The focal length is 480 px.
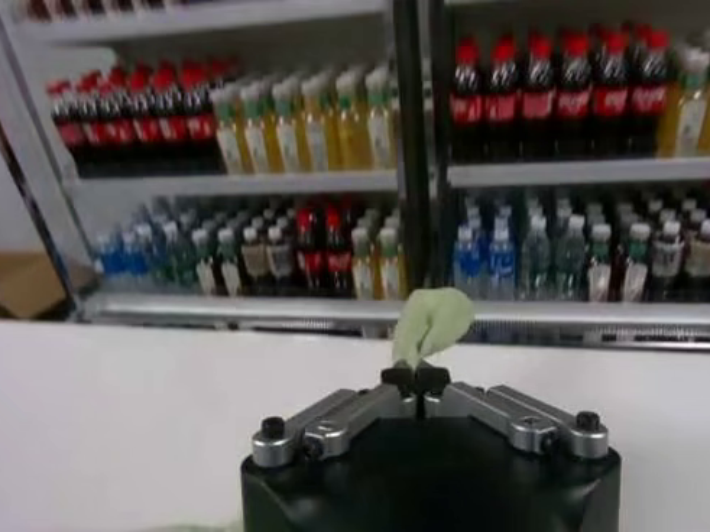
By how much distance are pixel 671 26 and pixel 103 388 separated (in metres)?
1.327

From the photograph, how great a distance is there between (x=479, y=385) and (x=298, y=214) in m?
0.933

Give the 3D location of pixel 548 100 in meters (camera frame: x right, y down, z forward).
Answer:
(0.389, -0.332, 0.926)

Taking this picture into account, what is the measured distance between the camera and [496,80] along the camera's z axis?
0.939 metres

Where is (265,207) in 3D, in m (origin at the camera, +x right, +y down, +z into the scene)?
(-0.255, -0.169, 1.415)

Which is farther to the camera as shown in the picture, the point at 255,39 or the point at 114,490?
the point at 255,39

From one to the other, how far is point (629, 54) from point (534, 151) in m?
0.248

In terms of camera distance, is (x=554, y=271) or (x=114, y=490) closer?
(x=114, y=490)

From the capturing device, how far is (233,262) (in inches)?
50.06

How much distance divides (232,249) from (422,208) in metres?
0.527

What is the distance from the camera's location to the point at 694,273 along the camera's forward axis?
0.971m

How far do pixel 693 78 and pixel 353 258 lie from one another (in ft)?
2.621

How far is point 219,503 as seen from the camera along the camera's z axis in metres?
0.290

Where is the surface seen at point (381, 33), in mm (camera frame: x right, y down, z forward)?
(68, -581, 1200)

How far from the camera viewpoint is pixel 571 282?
3.472 ft

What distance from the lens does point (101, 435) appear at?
0.356 m

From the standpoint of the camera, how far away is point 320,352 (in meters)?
0.399

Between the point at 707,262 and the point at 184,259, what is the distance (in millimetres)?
1259

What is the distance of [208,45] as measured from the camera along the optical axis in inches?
52.56

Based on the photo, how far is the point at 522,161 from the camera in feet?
3.219

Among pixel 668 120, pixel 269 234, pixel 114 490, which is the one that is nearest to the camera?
pixel 114 490

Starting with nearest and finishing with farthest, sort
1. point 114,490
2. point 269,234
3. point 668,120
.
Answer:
point 114,490, point 668,120, point 269,234

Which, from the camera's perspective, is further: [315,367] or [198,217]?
[198,217]
